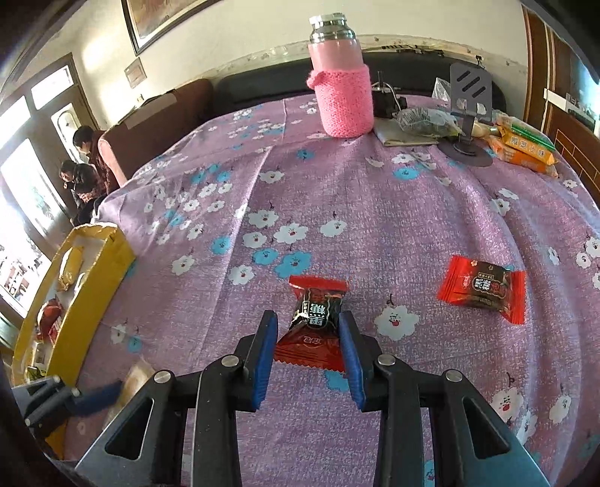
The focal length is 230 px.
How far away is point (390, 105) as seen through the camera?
0.960ft

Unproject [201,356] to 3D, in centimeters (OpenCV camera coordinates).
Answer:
(-7.0, 6.7, 13.4)

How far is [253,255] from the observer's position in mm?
180

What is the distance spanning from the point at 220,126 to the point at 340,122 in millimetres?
360

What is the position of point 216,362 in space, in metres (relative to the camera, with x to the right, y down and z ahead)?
(-0.033, 0.039, 0.076)

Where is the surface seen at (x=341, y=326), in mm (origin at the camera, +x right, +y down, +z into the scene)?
(17, 33, 108)

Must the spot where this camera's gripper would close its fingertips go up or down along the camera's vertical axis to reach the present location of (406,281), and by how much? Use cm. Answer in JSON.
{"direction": "up", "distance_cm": 2.1}

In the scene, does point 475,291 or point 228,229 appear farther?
point 228,229

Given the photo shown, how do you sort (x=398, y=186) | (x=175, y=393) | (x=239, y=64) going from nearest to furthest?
(x=175, y=393), (x=398, y=186), (x=239, y=64)

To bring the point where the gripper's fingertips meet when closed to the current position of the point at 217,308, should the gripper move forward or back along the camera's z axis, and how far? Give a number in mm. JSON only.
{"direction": "forward", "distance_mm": 27}

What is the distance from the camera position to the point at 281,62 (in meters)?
1.131

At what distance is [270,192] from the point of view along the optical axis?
0.225 m

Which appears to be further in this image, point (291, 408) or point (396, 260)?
point (396, 260)

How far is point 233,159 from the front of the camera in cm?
28.1

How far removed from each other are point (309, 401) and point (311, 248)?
0.351 feet

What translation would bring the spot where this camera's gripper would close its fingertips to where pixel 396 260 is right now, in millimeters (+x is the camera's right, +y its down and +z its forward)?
(62, -34, 22)

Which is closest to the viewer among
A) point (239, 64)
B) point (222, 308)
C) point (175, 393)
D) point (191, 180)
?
point (175, 393)

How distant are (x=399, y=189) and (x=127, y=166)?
4.684 feet

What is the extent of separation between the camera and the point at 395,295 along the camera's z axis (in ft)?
0.448

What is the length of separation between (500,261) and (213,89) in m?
2.016

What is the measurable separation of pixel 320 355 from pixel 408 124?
291 millimetres

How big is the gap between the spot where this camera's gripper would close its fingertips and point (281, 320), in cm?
2.2

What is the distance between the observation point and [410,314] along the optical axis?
4.98 inches

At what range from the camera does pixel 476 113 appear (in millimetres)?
180

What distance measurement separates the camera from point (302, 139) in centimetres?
31.2

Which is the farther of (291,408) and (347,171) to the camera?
(347,171)

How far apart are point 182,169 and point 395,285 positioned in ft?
1.247
